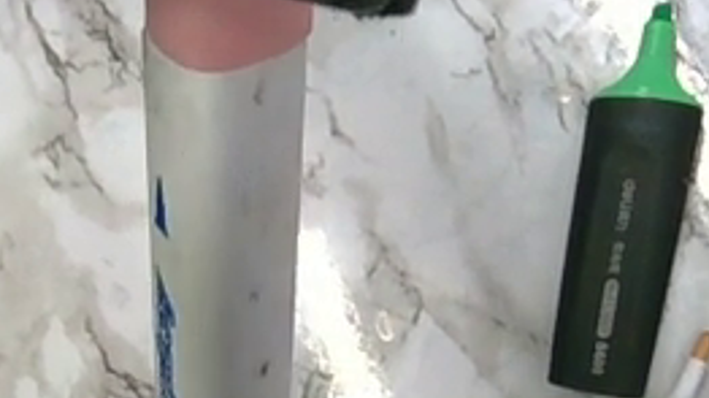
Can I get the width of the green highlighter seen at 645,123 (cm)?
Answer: 2.6 cm
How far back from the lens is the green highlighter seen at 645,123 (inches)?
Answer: 10.1 in
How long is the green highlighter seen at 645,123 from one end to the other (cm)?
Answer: 9.9 cm
